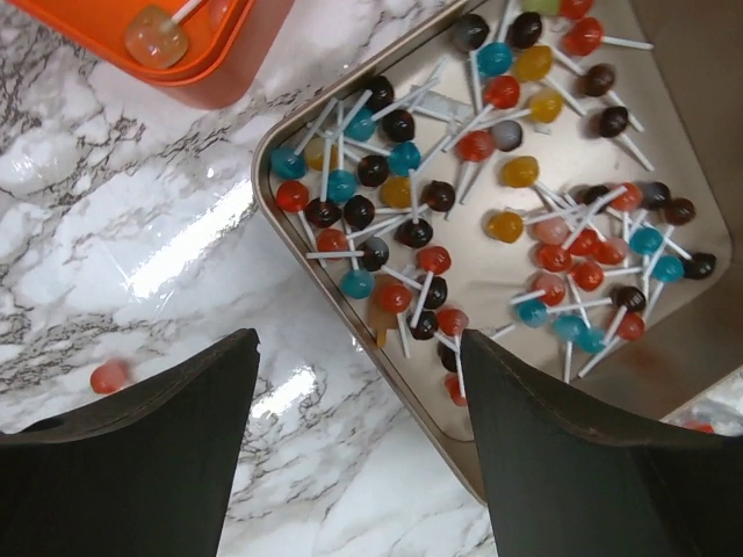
**Question:** I need to know whether the tray at (656, 374) is less than 10 centimetres from the hand's fingertips. Answer yes or no.
**Answer:** no

